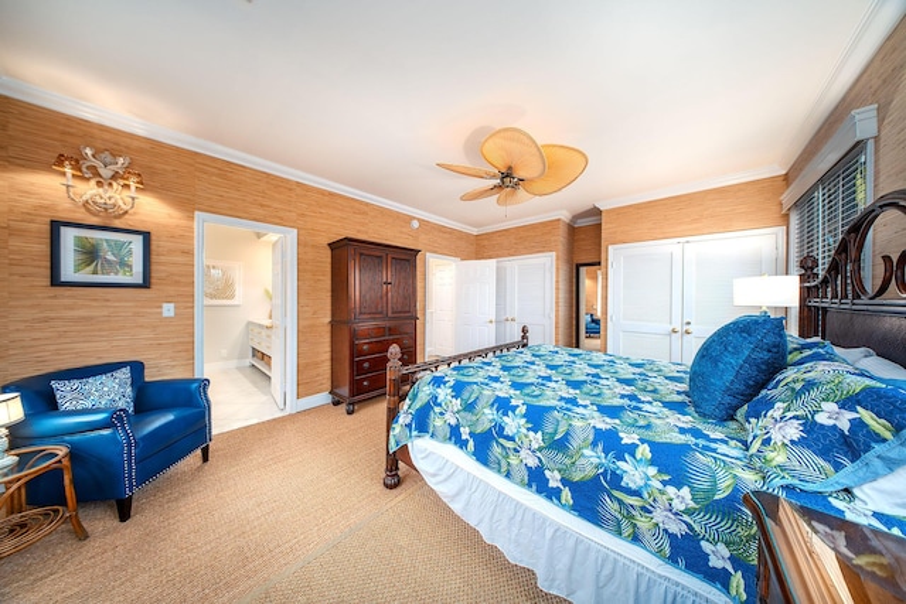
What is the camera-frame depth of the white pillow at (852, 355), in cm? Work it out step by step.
Opposite edges: (835, 352), (875, 353)
True size across the view ~ 17.4 cm
Size in pixels = sqrt((875 - 835)**2 + (353 - 352)**2) = 40 px
Focal length ~ 290 px
Depth = focal length * true size / size in pixels = 290 * 17.4 / 40 = 126.2 cm
